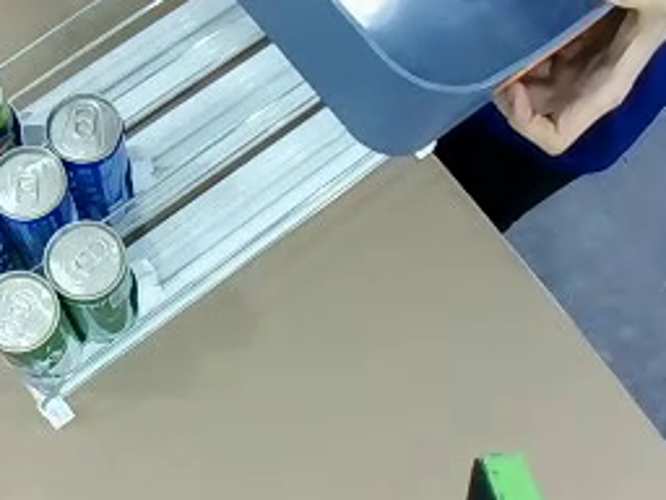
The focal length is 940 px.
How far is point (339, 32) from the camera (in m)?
0.447
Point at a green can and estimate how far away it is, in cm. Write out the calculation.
Position in the image: (87, 266)
Opposite edges: (60, 297), (128, 263)
Span in pixels = √((128 − 60)² + (297 − 263)²) = 76 px
Physical span ≈ 4.7 cm
Depth = focal length × physical span / span in pixels = 940 × 4.7 / 76 = 58.1 cm
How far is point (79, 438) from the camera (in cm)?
67.9
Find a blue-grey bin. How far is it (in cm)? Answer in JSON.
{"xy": [404, 24], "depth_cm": 52.4}
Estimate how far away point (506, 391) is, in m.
0.689
